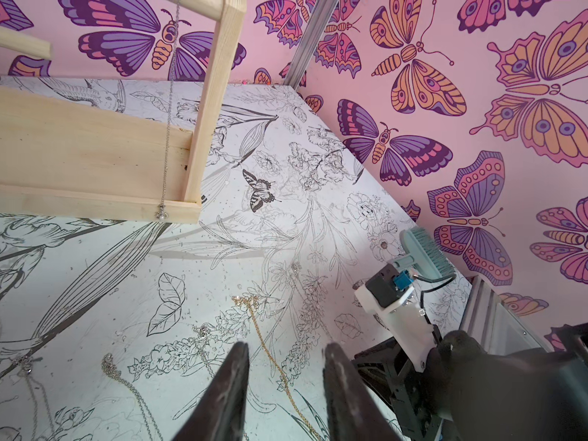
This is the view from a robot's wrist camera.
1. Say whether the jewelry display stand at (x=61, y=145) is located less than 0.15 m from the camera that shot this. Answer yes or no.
No
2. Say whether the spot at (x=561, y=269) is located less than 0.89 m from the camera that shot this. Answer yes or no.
Yes
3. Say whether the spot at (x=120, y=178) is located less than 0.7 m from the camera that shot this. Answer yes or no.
Yes
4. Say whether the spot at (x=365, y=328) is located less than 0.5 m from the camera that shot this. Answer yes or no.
Yes
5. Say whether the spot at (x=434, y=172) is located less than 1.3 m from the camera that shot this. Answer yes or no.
Yes
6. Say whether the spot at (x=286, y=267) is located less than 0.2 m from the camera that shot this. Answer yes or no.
No
